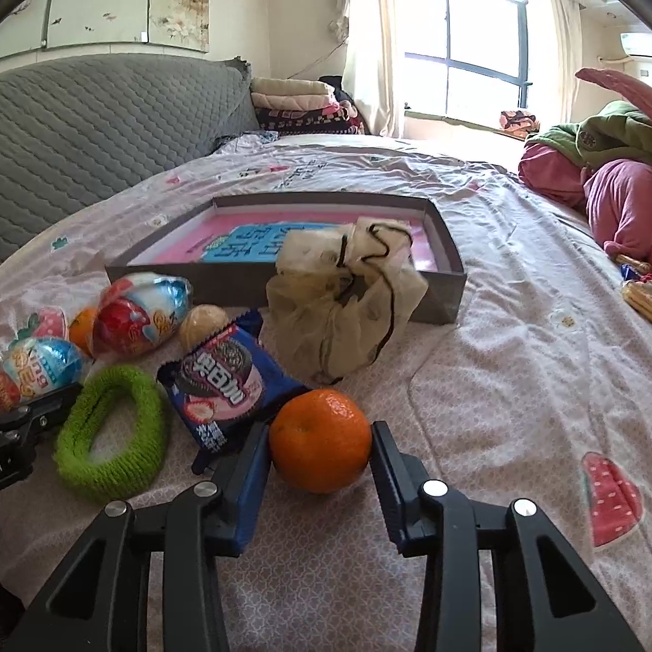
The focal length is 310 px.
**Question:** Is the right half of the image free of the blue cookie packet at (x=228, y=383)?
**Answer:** yes

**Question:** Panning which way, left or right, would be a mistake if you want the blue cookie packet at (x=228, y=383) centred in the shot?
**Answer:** right

